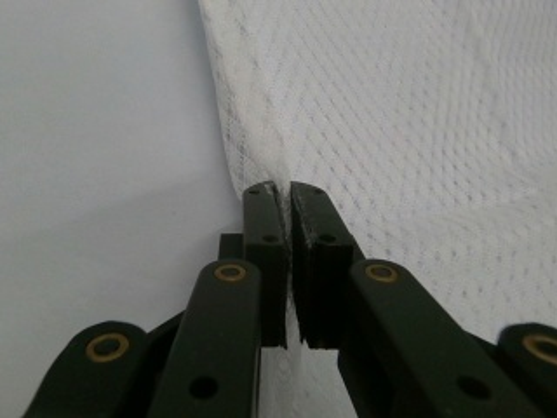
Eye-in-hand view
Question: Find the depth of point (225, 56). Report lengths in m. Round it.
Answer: approximately 0.12 m

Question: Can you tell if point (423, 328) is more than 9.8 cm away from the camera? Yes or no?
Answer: no

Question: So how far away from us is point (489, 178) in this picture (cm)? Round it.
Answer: approximately 17 cm

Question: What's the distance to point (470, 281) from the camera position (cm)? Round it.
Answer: approximately 15 cm

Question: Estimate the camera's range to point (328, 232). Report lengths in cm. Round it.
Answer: approximately 8 cm

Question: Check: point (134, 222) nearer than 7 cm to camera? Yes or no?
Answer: no

